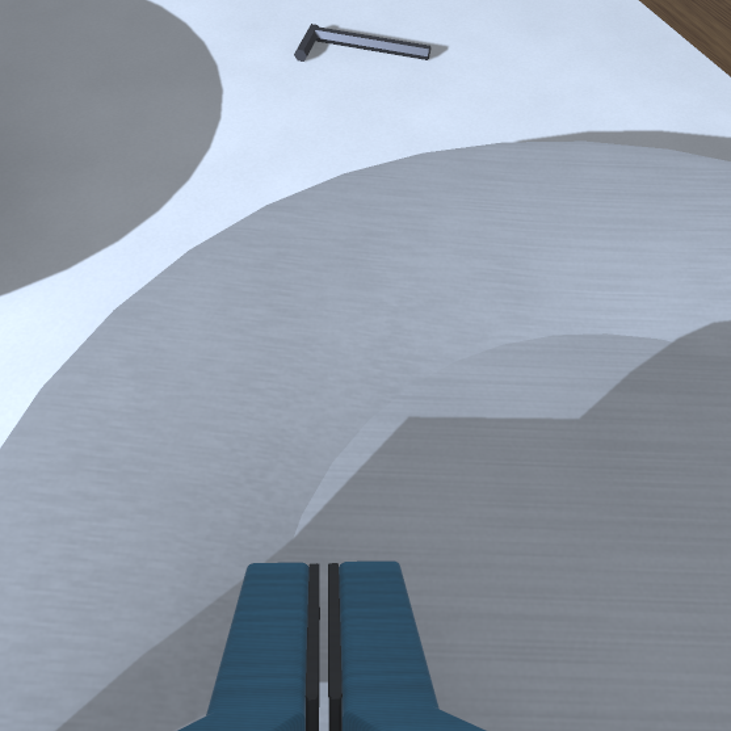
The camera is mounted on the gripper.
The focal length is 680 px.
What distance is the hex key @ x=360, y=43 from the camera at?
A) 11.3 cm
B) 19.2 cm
B)
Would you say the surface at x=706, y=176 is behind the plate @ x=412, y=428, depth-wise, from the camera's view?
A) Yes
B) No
A)
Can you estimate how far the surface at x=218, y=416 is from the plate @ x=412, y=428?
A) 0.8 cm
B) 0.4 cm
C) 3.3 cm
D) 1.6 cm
C)
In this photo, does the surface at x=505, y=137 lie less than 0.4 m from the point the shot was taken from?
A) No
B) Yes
B)
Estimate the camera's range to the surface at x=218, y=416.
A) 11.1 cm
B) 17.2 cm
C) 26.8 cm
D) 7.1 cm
A)
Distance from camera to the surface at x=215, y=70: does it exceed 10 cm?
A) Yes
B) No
A)
